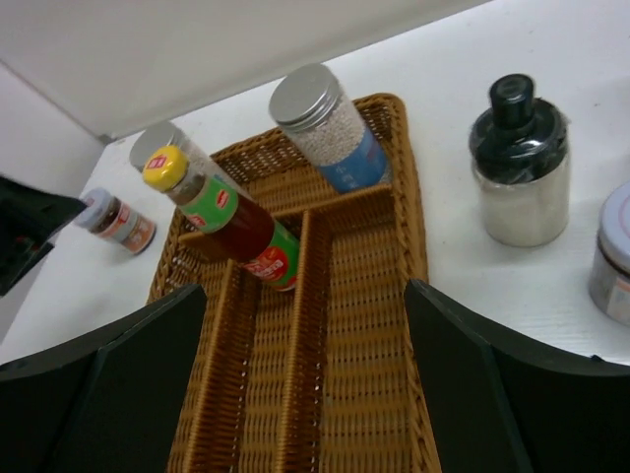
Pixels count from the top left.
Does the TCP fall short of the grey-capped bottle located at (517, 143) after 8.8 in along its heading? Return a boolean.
false
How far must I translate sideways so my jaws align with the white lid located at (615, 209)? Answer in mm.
right by 171 mm
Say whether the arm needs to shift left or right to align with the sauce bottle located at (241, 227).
left
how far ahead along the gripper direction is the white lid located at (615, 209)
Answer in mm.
67 mm
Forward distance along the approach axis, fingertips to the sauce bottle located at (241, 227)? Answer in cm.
12.5 cm
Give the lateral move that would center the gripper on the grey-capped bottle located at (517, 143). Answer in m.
right by 0.131 m
